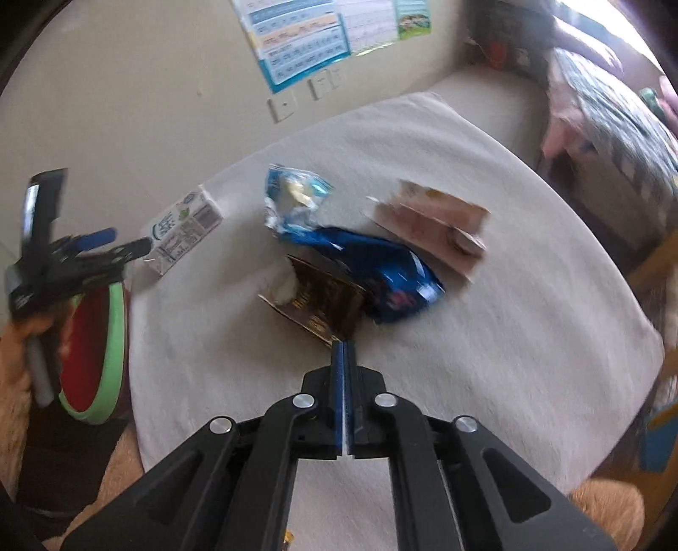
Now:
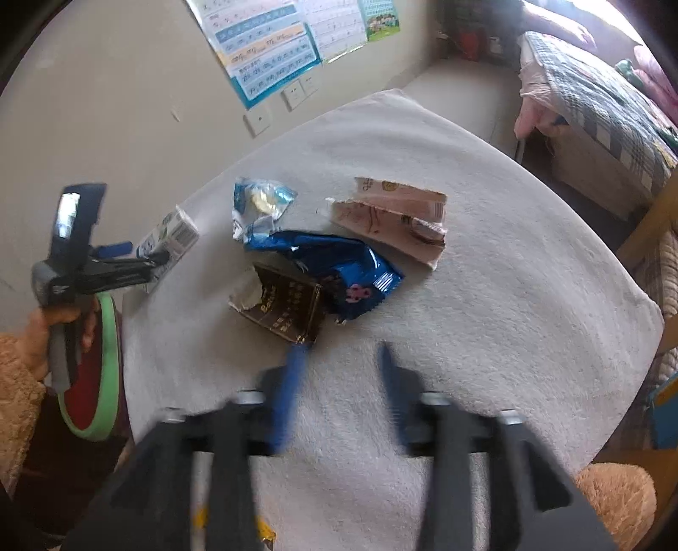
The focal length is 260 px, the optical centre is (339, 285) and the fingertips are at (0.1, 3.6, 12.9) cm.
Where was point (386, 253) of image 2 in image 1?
[427, 261]
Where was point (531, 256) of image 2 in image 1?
[555, 278]
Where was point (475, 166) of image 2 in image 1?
[509, 183]
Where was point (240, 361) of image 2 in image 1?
[266, 358]
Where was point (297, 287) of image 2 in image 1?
[335, 285]
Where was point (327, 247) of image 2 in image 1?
[371, 249]
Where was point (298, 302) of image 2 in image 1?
[335, 301]
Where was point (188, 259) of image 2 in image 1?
[209, 243]
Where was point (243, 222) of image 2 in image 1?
[277, 211]
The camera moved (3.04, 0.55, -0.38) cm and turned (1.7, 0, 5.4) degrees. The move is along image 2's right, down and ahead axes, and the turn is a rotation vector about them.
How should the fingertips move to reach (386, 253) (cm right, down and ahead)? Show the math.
Match in image 1: (427, 261)
Lens distortion: small
With the camera's turn undone = (427, 261) rotated by (-1.7, 0, -5.4) degrees = (424, 261)
Parallax in x = 424 − 386 = 38 px
Pixels from centre = 424 − 339 = 85 px
Depth = (focal length × move right − pixels from centre × move ahead) / parallax = (260 × 3.04 − 85 × (-0.38)) / 38 = (790.4 − (-32.3)) / 38 = 822.7 / 38 = 21.7 cm
Right of the camera = (x − centre x) × depth / focal length = (386 − 339) × 21.7 / 260 = 3.9 cm
Down from the camera = (y − centre y) × depth / focal length = (253 − 285) × 21.7 / 260 = -2.7 cm
Offset = (right, down, depth) − fingertips = (3.9, -2.7, 21.7) − (0.1, 3.6, 12.9) = (3.8, -6.3, 8.8) cm
Between the fingers? no
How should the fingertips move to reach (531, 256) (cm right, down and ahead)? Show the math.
Match in image 1: (555, 278)
Lens distortion: too large to triangulate
Estimated depth ≈ 18.1 cm
Right of the camera ≈ 16.8 cm
Down from the camera ≈ -2.6 cm
Offset = (right, down, depth) − fingertips = (16.8, -2.6, 18.1) − (0.1, 3.6, 12.9) = (16.7, -6.2, 5.2) cm
Between the fingers? no
